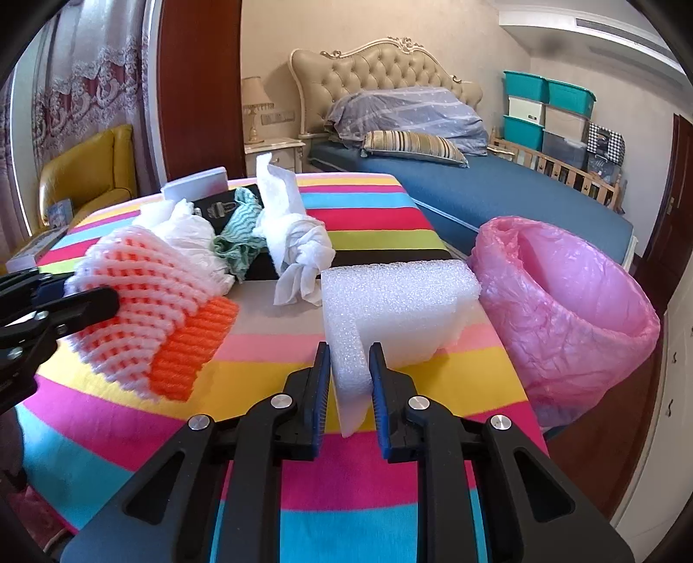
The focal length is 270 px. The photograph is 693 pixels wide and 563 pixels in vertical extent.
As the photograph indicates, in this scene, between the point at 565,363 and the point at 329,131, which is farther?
the point at 329,131

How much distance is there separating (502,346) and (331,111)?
183.8cm

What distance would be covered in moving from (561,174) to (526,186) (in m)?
1.87

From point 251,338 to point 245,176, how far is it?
2.581 feet

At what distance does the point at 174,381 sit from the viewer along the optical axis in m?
0.10

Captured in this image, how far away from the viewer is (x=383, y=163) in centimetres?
117.4

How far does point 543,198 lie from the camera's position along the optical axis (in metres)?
0.94

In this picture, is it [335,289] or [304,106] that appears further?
[304,106]

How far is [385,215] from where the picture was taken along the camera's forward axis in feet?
1.09

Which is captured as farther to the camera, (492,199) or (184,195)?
(492,199)

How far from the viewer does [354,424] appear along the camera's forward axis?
11.8 centimetres

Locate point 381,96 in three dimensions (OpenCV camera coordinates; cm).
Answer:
(21.8, -125.3, 142.8)

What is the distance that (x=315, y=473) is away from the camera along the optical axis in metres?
0.11

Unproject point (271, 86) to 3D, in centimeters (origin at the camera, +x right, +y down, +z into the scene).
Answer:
(-56.0, -145.7, 149.0)

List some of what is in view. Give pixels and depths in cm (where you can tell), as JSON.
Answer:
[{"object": "white foam block", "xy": [390, 299], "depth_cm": 12.1}, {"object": "knotted white tissue", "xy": [299, 243], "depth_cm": 18.8}, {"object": "bin", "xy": [576, 312]}, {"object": "green wavy cloth", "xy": [238, 238], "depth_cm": 21.0}, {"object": "striped tablecloth", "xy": [347, 477], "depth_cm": 10.5}]

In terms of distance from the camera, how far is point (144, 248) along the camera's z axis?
115mm

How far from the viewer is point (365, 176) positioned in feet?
1.57

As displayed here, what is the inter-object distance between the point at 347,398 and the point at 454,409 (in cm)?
7.2
